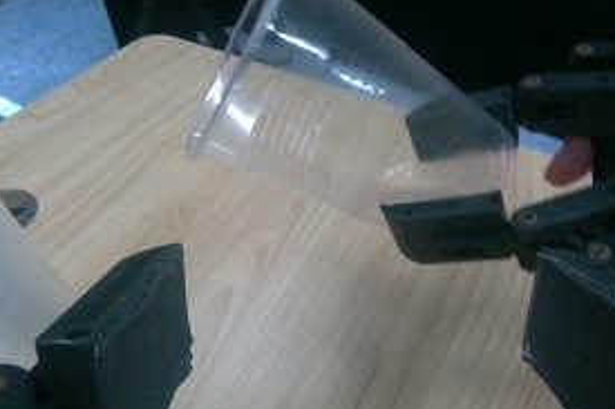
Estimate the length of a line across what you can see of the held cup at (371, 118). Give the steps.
Actual size ≈ 5.3 cm
Edges: (339, 206), (400, 40)
Size in pixels = sqrt((400 - 339)^2 + (206 - 40)^2) = 177 px
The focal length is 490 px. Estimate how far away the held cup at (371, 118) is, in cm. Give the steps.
Distance from the camera = focal length * actual size / size in pixels = 490 * 5.3 / 177 = 14.7 cm
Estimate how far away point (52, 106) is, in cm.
39.6
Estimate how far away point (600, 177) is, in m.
0.183
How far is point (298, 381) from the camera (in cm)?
24.6
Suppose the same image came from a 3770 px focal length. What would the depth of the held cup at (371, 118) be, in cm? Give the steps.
Distance from the camera = focal length * actual size / size in pixels = 3770 * 5.3 / 177 = 112.9 cm
